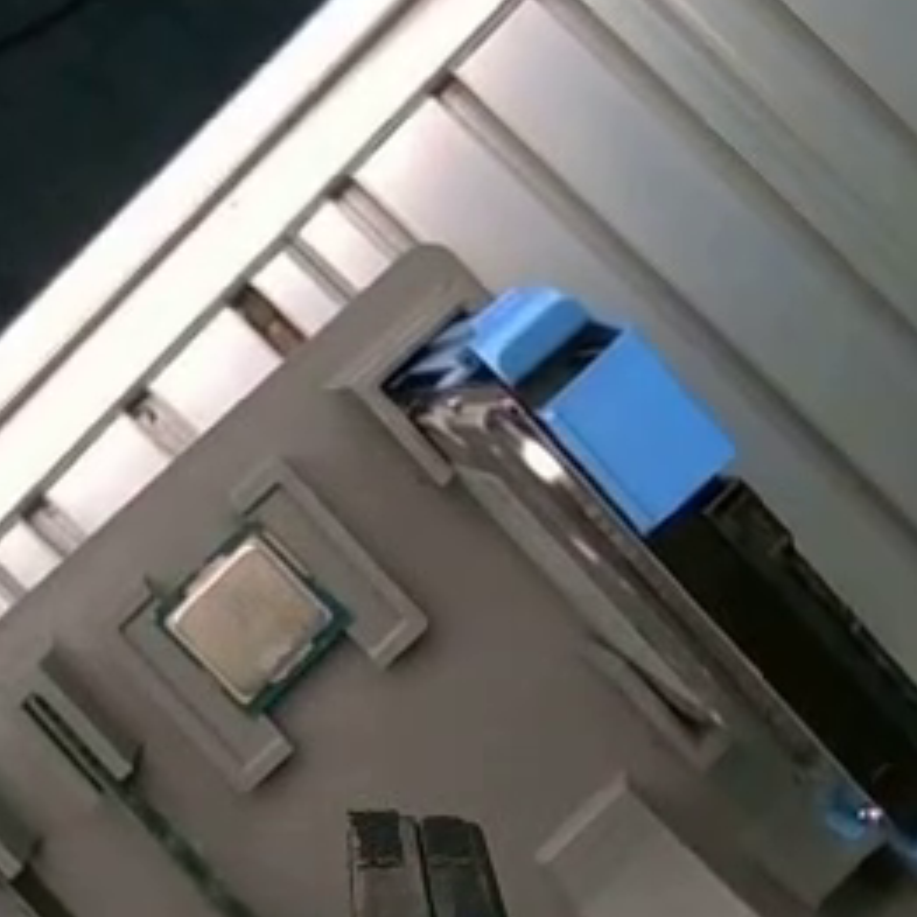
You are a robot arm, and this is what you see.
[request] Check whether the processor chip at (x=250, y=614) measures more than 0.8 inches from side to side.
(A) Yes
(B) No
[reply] A
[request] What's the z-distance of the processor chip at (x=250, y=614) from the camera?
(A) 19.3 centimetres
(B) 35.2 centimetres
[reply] B
